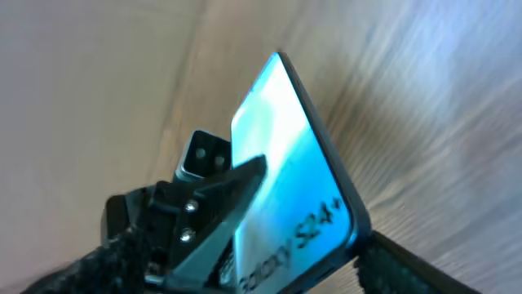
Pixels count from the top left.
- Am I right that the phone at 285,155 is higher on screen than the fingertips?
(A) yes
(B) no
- A
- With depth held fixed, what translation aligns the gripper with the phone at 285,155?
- 1.3 cm right, 1.2 cm up
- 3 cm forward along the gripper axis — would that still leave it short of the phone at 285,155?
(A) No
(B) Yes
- B
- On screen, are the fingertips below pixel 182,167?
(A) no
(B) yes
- B
